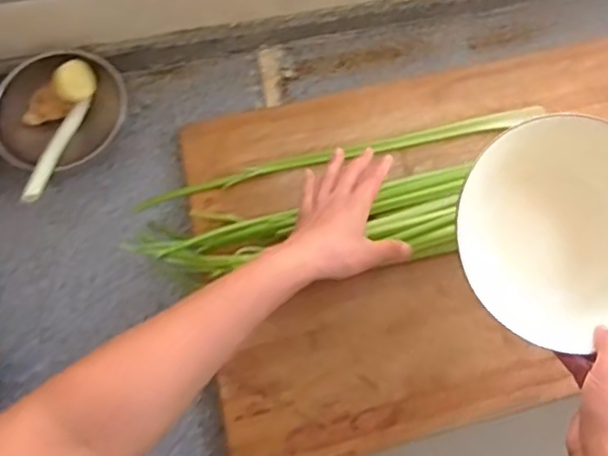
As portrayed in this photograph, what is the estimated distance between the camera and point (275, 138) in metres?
0.729

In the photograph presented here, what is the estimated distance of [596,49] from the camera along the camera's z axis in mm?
734

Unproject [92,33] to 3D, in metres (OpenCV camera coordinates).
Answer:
(-0.265, -0.248, 0.771)

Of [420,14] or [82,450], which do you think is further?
[420,14]

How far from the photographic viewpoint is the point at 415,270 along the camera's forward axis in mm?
674

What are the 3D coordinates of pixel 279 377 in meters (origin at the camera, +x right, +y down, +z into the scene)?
(-0.022, 0.150, 0.665)

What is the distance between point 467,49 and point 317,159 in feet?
0.864

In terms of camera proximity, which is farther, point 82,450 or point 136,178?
point 136,178

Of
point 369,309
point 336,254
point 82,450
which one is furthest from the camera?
point 369,309

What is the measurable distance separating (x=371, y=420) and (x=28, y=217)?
45.3 centimetres

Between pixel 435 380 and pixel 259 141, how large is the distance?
33.2 centimetres

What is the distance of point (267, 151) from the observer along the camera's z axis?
727 mm

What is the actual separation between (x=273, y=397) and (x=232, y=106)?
0.344 m

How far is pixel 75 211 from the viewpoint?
2.470ft

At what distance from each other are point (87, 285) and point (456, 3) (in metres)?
0.563

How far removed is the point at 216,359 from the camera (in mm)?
487

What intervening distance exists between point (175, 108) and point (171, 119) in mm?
18

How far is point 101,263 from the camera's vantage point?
0.729m

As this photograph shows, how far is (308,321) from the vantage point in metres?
0.673

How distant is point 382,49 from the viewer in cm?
76.9

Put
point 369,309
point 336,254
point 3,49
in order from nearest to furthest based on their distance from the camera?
1. point 336,254
2. point 369,309
3. point 3,49

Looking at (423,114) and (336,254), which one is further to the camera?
(423,114)

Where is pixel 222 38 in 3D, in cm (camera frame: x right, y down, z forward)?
(-10.1, -23.7, 74.7)
